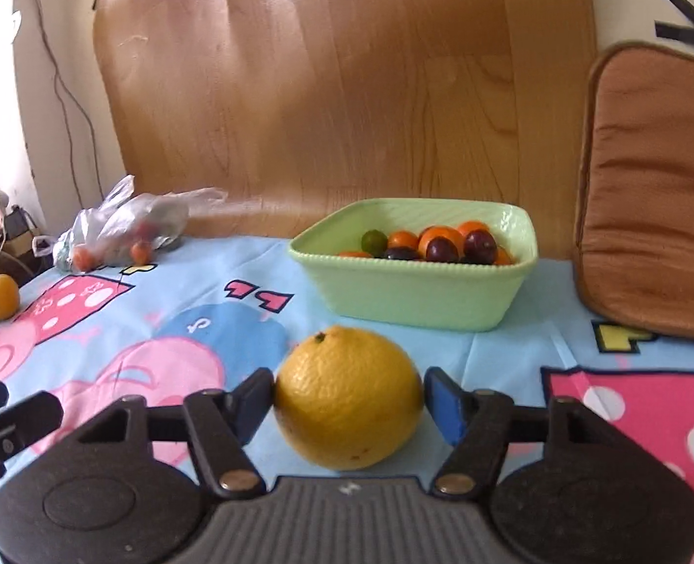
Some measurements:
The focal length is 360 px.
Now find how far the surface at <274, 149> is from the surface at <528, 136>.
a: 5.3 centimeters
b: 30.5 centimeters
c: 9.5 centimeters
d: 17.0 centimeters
b

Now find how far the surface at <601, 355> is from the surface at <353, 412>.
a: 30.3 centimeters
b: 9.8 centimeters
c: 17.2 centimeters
c

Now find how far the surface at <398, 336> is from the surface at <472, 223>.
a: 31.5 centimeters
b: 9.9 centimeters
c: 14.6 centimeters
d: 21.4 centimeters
c

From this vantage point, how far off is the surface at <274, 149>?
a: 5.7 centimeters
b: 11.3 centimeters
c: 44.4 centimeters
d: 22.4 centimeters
c

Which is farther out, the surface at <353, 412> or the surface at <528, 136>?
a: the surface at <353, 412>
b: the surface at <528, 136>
b

